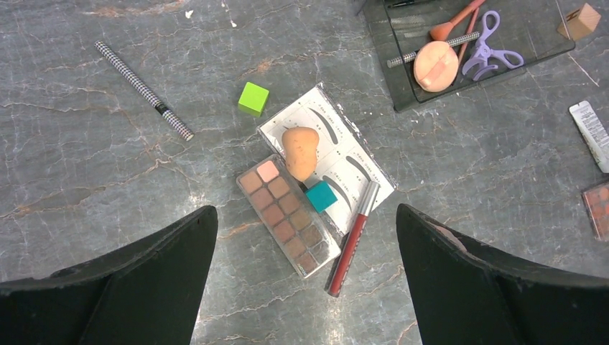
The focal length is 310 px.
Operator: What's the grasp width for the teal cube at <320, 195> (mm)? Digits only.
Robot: 25
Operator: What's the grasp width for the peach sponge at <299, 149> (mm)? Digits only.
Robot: 33
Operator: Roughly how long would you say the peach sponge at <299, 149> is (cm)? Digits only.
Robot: 5.7
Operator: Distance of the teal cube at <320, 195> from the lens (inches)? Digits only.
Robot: 12.6
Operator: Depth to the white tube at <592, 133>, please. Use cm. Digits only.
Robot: 42.6
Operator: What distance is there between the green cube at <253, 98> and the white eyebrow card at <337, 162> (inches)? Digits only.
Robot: 4.6
